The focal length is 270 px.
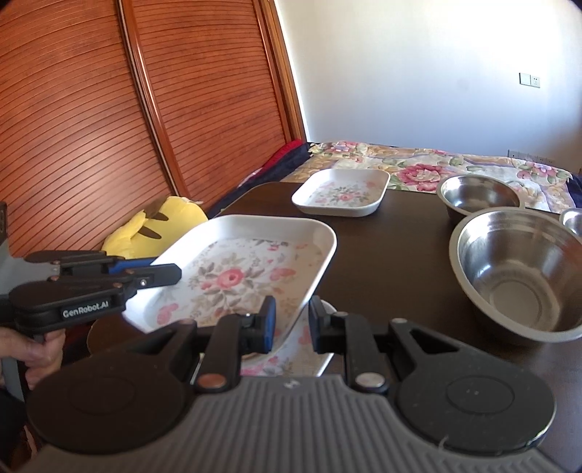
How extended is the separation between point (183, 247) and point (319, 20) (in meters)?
2.256

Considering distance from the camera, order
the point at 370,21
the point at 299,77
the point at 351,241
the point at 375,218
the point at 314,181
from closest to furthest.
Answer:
the point at 351,241
the point at 375,218
the point at 314,181
the point at 370,21
the point at 299,77

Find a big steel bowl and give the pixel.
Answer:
(524,269)

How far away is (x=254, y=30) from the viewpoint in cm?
98.5

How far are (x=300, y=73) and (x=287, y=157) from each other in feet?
4.193

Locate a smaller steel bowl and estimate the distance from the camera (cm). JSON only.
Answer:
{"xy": [479, 198], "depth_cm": 32.1}

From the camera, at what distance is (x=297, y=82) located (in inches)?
81.29

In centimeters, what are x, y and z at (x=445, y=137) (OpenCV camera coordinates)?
(114.8, -76.2, 169.0)

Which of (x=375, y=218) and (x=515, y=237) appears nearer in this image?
(x=515, y=237)

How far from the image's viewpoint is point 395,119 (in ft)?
6.028

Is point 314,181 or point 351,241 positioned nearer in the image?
point 351,241

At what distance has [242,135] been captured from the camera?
1.089 meters

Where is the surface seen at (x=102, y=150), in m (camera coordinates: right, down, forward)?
(-0.582, -0.271, 0.641)

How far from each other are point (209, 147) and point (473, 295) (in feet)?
3.273

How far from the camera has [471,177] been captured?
1.049 feet

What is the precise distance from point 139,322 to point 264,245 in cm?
11.3

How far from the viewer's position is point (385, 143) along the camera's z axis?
199.8 cm

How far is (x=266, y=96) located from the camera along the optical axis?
45.56 inches

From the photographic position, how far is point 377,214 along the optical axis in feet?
1.203
